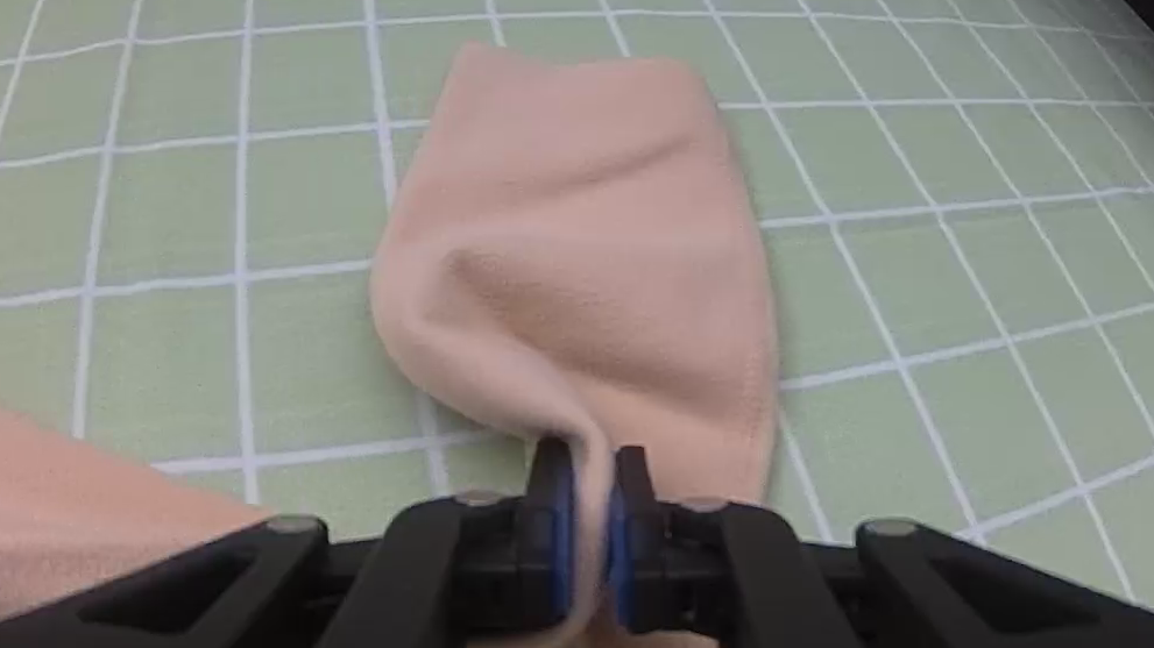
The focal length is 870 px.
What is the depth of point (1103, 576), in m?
0.173
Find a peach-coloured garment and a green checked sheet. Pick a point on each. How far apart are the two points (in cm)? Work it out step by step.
Peach-coloured garment: pixel (568, 275), depth ≈ 16.9 cm
Green checked sheet: pixel (1074, 327), depth ≈ 22.3 cm
Difference in the image plane ≈ 14.4 cm
Depth difference = 22.3 - 16.9 = 5.4 cm
Straight-line distance = √(difference in the image plane² + depth difference²) = √(14.4² + 5.4²) = 15.4 cm
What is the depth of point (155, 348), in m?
0.172
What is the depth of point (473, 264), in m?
0.167
